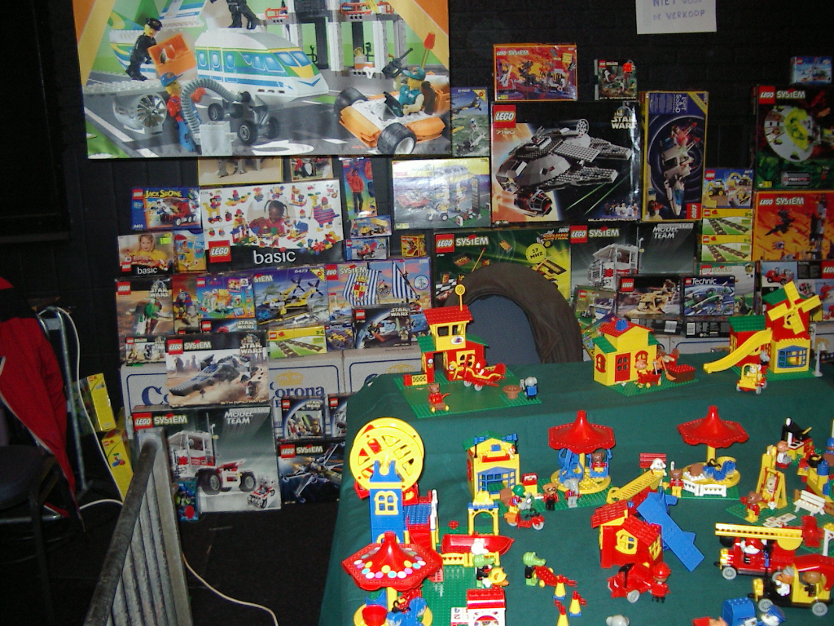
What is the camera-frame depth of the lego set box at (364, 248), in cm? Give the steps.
Edge pixels: (345, 249), (388, 247)
Actual span parallel to the image plane ≈ 15.8 cm
Span in pixels = √((388 - 345)² + (249 - 247)²) = 43 px
Focal length ≈ 910 px
Depth = focal length × actual span / span in pixels = 910 × 15.8 / 43 = 334.4 cm
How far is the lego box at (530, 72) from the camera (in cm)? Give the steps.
Edge pixels: (493, 72), (576, 72)
Actual span parallel to the image plane ≈ 30.4 cm
Span in pixels = 576 - 493 = 83 px
Depth = focal length × actual span / span in pixels = 910 × 30.4 / 83 = 333.3 cm
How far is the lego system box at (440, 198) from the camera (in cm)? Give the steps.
Edge pixels: (393, 193), (490, 193)
Actual span parallel to the image plane ≈ 38.9 cm
Span in pixels = 490 - 393 = 97 px
Depth = focal length × actual span / span in pixels = 910 × 38.9 / 97 = 364.9 cm
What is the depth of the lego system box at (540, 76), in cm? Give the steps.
Edge pixels: (493, 72), (576, 72)
Actual span parallel to the image plane ≈ 30.4 cm
Span in pixels = 576 - 493 = 83 px
Depth = focal length × actual span / span in pixels = 910 × 30.4 / 83 = 333.3 cm
